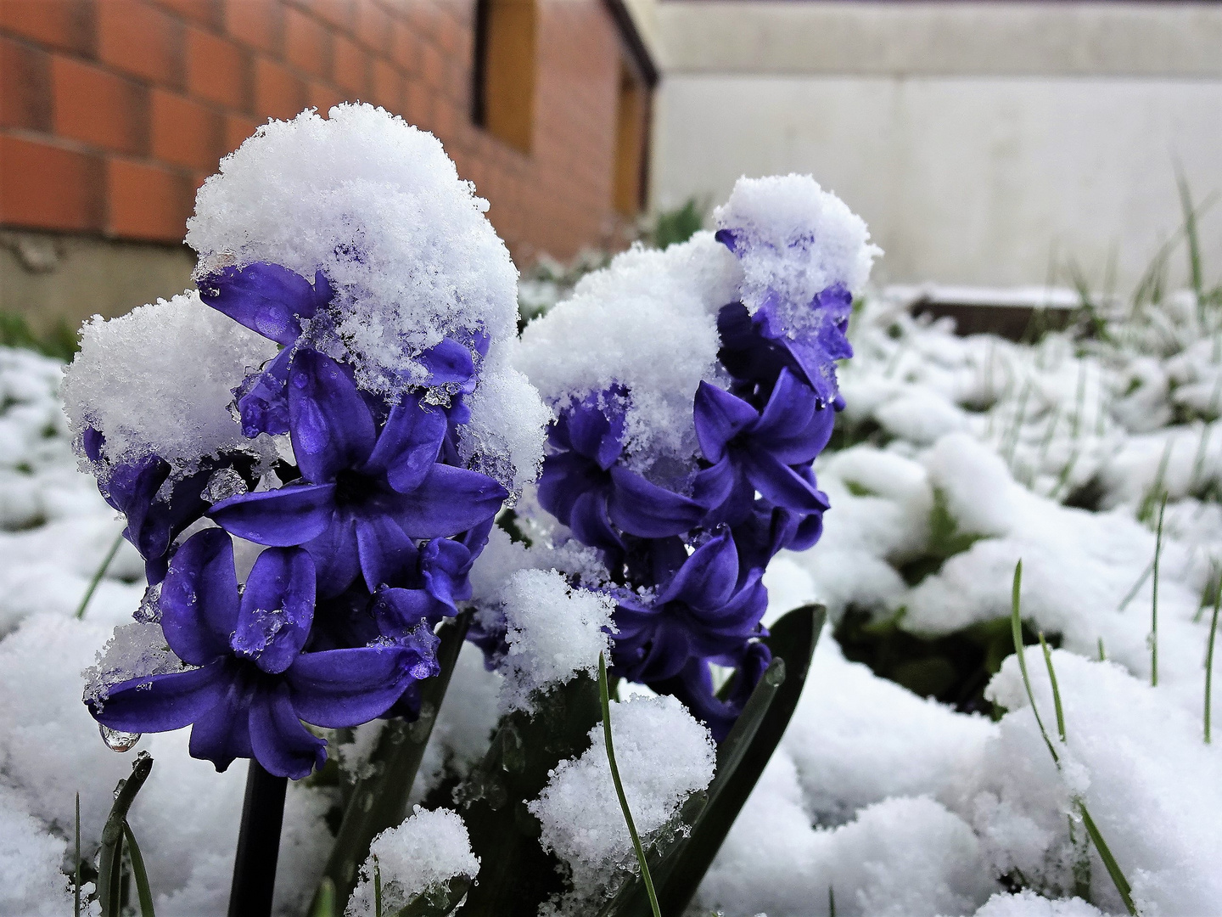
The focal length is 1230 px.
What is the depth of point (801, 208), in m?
0.22
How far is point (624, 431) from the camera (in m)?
0.21
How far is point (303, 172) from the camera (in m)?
0.18
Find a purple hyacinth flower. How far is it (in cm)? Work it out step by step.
Pixel: (258, 663)
Opposite edges: (114, 688), (434, 672)
Size in pixels = √((434 − 114)² + (688 − 672)²) = 320 px
Actual size ≈ 4.4 cm
Distance = focal length × actual size ÷ size in pixels = 1230 × 4.4 ÷ 320 = 16.9 cm
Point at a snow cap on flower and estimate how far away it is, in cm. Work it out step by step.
Pixel: (364, 236)
Opposite edges: (230, 155), (513, 329)
Size in pixels = √((513 − 230)² + (329 − 155)²) = 332 px
Actual size ≈ 4.8 cm
Distance = focal length × actual size ÷ size in pixels = 1230 × 4.8 ÷ 332 = 17.8 cm
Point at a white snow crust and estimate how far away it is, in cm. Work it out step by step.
Pixel: (644, 775)
Opposite edges: (561, 858), (688, 714)
Size in pixels = √((688 − 561)² + (858 − 714)²) = 192 px
Actual size ≈ 3.2 cm
Distance = focal length × actual size ÷ size in pixels = 1230 × 3.2 ÷ 192 = 20.5 cm
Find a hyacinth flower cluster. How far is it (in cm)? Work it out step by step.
Pixel: (305, 444)
Opposite edges: (227, 767), (383, 111)
Size in pixels = √((383 − 227)² + (767 − 111)²) = 674 px
Actual size ≈ 9.6 cm
Distance = focal length × actual size ÷ size in pixels = 1230 × 9.6 ÷ 674 = 17.5 cm
